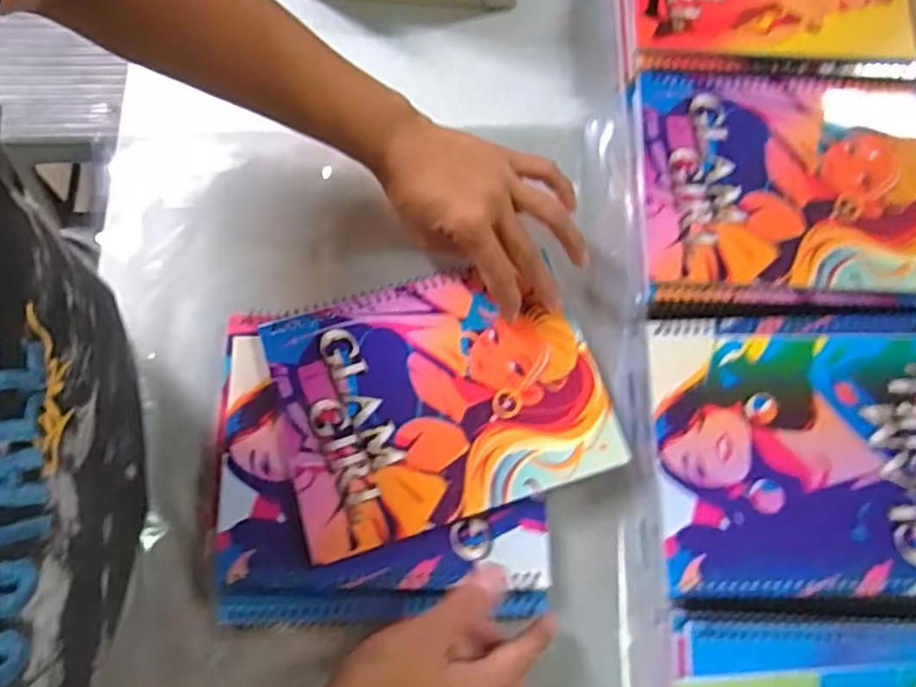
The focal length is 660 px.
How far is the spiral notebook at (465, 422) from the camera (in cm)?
41.5
